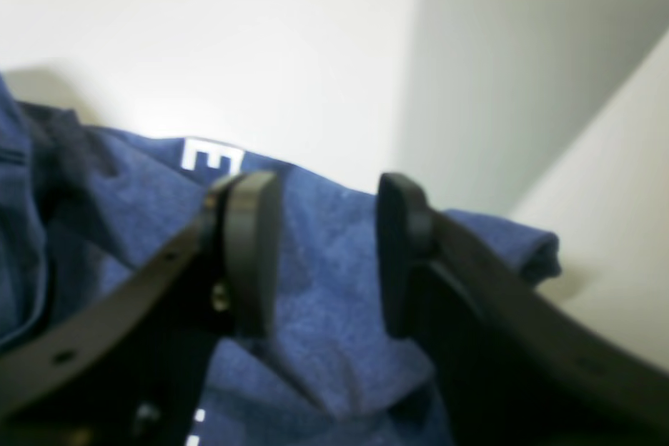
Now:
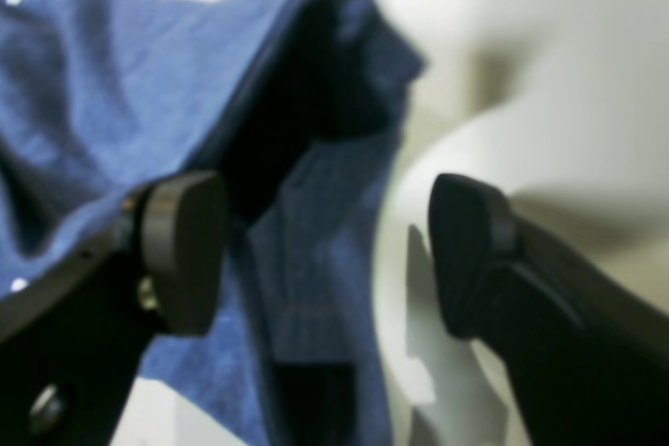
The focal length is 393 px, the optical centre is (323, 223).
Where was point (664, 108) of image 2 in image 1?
[494, 176]
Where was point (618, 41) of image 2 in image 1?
[478, 140]
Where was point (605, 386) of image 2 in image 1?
on the gripper
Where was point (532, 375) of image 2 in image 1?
on the gripper
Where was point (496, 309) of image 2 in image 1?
on the gripper
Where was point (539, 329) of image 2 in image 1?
on the gripper
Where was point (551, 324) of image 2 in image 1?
on the gripper
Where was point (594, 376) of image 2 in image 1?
on the gripper
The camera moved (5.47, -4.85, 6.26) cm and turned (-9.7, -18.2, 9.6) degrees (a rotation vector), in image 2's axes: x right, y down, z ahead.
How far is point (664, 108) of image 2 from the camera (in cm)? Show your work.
In image 1: (494, 176)
Lens distortion: small
Without the rotation = (494, 176) rotated by (9.7, 18.2, -9.6) degrees = (666, 38)
Parallax in y = 38 − 108 = -70 px
Pixels from centre = 38 − 223 = -185 px
Depth = (focal length × move down − pixels from centre × move ahead) ÷ parallax = (393 × (-4.85) − (-185) × 6.26) ÷ (-70) = (-1906.05 − (-1158.1)) ÷ (-70) = -747.95 ÷ (-70) = 10.7 cm
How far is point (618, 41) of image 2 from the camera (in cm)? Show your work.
In image 1: (478, 140)
Lens distortion: small
Without the rotation = (478, 140) rotated by (9.7, 18.2, -9.6) degrees = (638, -4)
Parallax in y = -4 − 41 = -45 px
Pixels from centre = -4 − 223 = -227 px
Depth = (focal length × move down − pixels from centre × move ahead) ÷ parallax = (393 × (-4.85) − (-227) × 6.26) ÷ (-45) = (-1906.05 − (-1421.02)) ÷ (-45) = -485.03 ÷ (-45) = 10.8 cm
